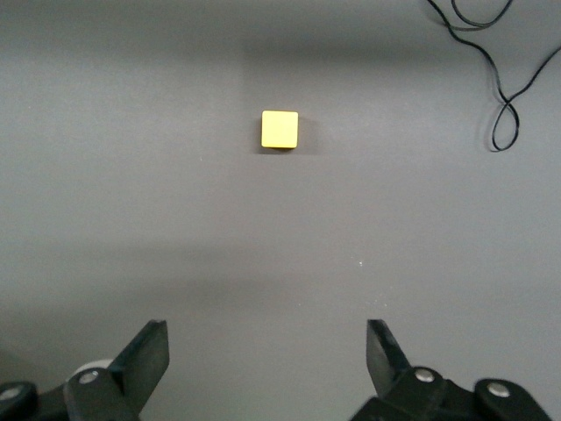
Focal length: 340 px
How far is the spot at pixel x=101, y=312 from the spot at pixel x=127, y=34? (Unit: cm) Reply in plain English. Measured in 3D, the distance from the spot at pixel x=101, y=312 to the spot at pixel x=127, y=34 is 46 cm.
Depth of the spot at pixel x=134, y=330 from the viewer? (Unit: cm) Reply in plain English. Relative to the camera, the spot at pixel x=134, y=330 sits at a depth of 59 cm.
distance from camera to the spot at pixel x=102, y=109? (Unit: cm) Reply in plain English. From the viewpoint of this photo, the spot at pixel x=102, y=109 is 53 cm away.
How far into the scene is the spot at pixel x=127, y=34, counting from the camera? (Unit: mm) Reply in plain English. The z-distance from the camera to the spot at pixel x=127, y=34 is 514 mm.
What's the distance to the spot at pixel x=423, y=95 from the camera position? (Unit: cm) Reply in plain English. The spot at pixel x=423, y=95 lies at roughly 51 cm from the camera.
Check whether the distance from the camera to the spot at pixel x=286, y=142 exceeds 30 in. no
